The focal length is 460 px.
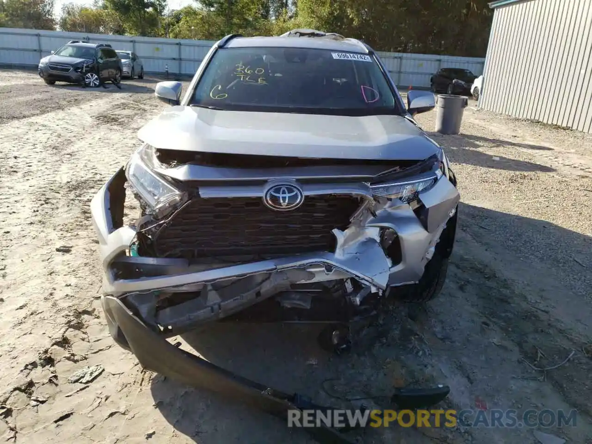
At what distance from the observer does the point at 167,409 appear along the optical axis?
7.99 feet

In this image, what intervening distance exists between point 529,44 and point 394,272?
15488 mm

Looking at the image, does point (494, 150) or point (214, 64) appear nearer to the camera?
point (214, 64)

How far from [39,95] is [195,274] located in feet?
47.0

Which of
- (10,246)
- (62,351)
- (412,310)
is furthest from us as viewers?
(10,246)

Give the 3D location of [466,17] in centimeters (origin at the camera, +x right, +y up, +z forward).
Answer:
(1170, 1401, 3191)

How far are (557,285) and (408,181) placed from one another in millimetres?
2342

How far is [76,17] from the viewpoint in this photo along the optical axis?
5331 centimetres

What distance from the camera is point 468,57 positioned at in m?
31.6

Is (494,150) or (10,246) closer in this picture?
(10,246)

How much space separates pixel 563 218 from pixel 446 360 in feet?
11.9

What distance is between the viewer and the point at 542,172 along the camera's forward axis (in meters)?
7.82

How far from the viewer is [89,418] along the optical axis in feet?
7.68

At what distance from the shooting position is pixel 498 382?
271 cm

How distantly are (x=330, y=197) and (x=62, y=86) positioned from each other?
57.9 feet

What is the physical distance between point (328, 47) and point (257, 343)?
2.61 meters

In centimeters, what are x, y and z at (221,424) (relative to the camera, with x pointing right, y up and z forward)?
(-37, -102, 235)

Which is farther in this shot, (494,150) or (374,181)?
(494,150)

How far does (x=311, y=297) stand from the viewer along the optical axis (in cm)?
240

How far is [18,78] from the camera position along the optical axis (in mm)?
19188

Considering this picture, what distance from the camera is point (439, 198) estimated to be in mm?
2512

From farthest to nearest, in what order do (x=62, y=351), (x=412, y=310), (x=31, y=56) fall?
(x=31, y=56) → (x=412, y=310) → (x=62, y=351)

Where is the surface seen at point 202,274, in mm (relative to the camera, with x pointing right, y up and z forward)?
(-415, -232, 2059)
